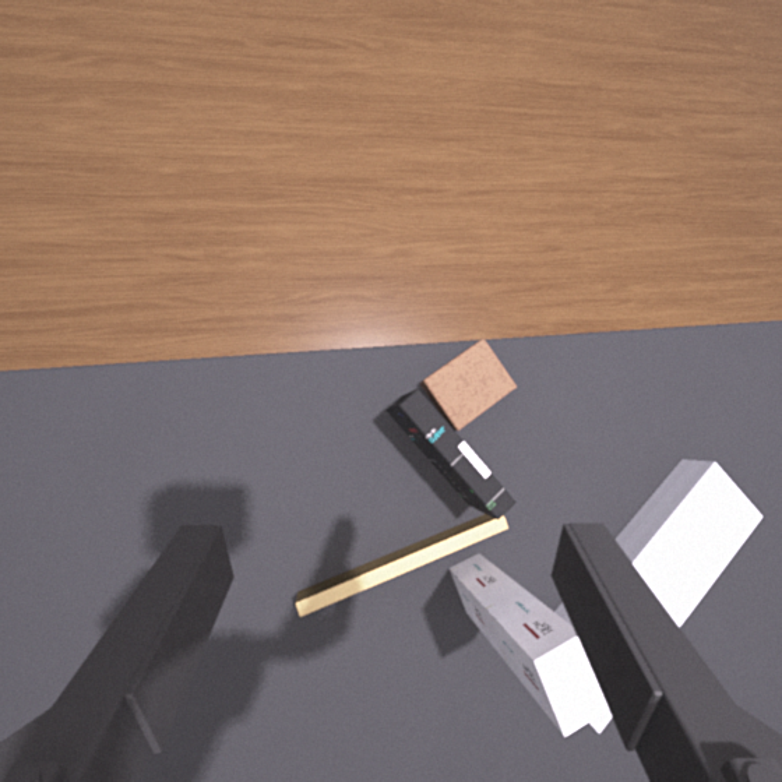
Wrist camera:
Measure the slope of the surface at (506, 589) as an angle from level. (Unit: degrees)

90

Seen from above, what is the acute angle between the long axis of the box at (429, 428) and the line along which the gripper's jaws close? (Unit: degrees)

49

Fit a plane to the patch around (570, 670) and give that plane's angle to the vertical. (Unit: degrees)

90

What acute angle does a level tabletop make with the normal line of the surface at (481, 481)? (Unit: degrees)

90

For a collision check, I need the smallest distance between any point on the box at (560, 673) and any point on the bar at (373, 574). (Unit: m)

0.02

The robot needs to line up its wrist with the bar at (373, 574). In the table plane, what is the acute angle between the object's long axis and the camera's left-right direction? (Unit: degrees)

19

